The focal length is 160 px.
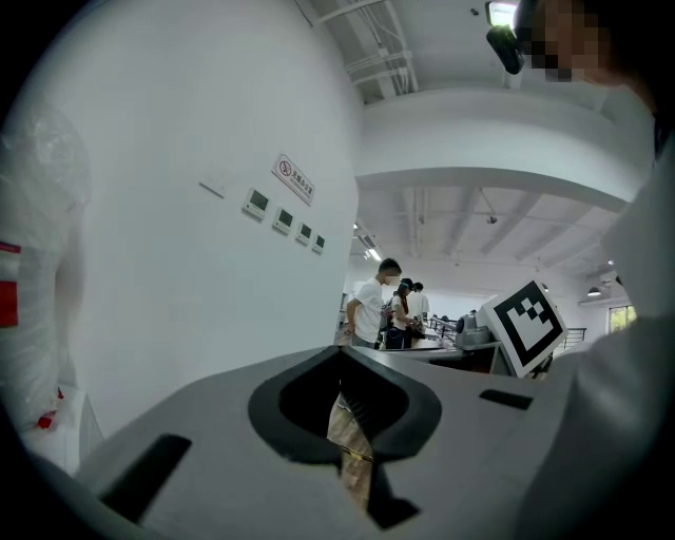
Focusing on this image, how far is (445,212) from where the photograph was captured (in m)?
2.908

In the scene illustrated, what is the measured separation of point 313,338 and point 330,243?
1.824 feet

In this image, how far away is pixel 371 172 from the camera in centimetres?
113.0

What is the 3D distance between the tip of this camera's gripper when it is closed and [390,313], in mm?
2181

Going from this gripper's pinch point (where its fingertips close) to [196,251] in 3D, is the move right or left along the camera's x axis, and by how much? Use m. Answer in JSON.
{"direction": "left", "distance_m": 0.371}

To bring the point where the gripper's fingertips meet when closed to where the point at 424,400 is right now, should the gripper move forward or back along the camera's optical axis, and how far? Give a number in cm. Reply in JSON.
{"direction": "back", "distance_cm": 6.3}

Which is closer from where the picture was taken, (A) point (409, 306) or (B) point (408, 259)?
(A) point (409, 306)

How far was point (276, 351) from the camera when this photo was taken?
0.614m

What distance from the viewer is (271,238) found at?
0.565m

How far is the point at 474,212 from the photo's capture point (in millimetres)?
2585

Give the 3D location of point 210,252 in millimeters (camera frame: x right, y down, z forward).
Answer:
(-343, -51, 378)

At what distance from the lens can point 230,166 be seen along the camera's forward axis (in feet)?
1.258

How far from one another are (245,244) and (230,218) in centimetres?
9.3

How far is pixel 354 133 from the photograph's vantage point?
1.117 meters

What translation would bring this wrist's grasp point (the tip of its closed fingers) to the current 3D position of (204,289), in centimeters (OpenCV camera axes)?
(-36.7, -0.1, 25.9)

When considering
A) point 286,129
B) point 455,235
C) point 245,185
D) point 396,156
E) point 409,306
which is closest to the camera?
point 245,185

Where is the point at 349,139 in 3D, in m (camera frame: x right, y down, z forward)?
(0.128, -1.031, 1.036)

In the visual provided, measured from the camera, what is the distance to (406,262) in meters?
5.241

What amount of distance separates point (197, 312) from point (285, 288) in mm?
342

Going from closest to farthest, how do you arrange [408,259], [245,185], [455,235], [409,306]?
[245,185]
[409,306]
[455,235]
[408,259]

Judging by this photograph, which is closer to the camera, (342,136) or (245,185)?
(245,185)

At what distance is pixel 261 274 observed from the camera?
0.538 metres

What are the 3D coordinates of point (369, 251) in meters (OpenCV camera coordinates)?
(1.075, -0.571, 4.613)

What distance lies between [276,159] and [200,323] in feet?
2.051

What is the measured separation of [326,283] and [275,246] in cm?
41.7

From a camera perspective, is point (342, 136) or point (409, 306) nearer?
point (342, 136)

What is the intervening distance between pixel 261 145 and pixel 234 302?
55.7 cm
